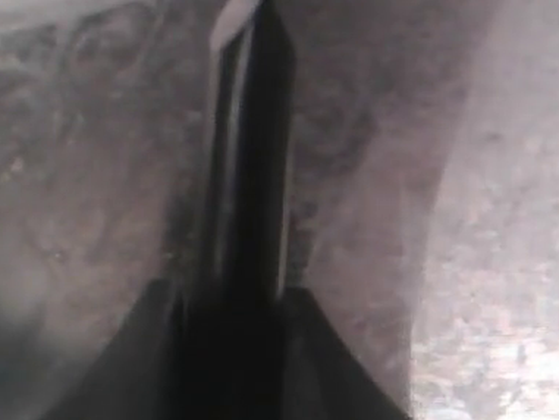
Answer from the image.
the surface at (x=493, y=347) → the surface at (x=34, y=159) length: 86 mm
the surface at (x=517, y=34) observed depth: 108 mm
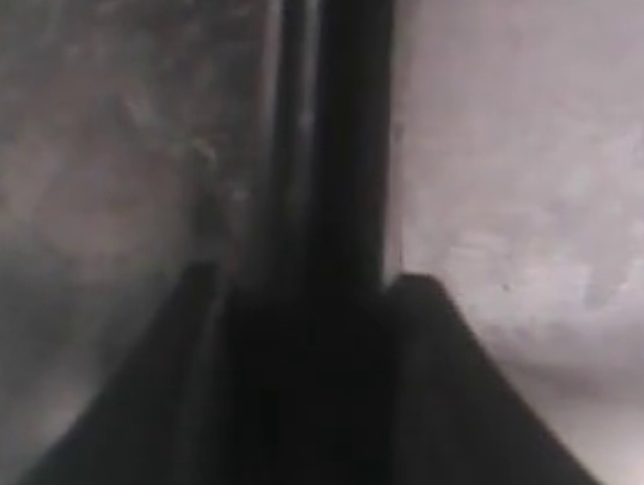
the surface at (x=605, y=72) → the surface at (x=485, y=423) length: 50 mm
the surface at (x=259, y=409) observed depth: 95 mm
